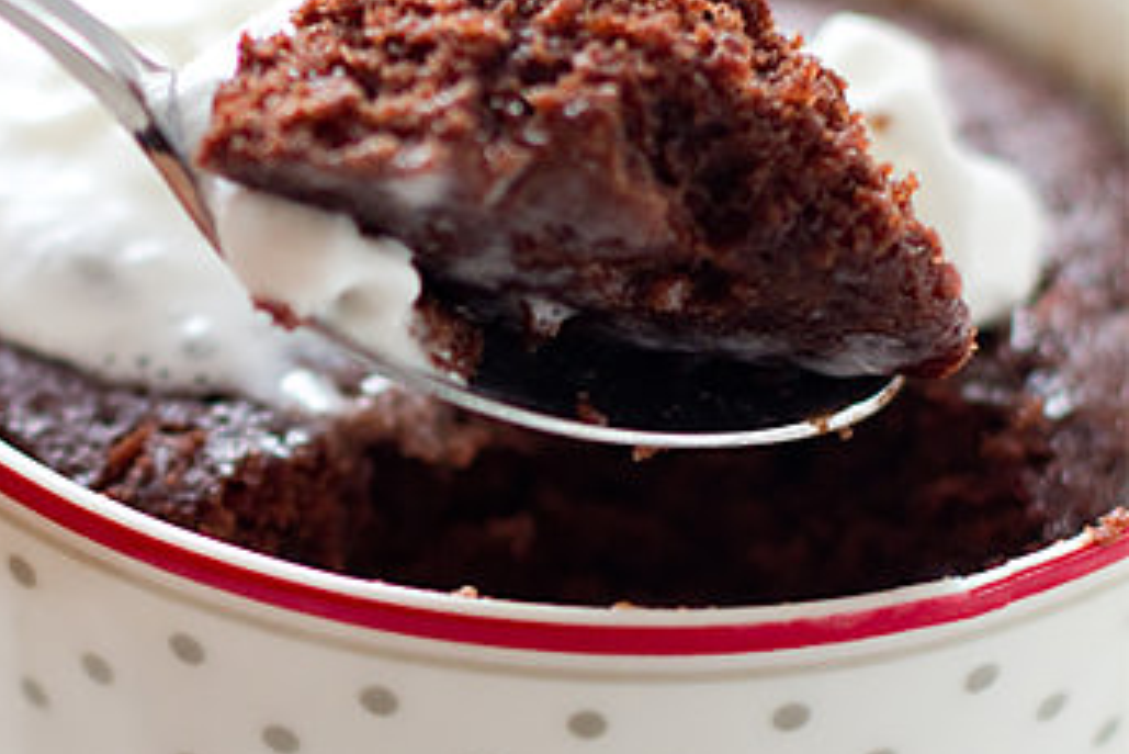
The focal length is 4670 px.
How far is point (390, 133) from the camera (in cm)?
26.2
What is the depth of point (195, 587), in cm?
26.3
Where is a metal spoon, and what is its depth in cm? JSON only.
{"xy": [100, 54], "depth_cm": 28.3}
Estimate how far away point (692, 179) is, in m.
0.263
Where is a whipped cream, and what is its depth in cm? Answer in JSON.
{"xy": [100, 215], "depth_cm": 28.9}
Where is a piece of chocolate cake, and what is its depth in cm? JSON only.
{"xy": [597, 156], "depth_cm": 25.7}
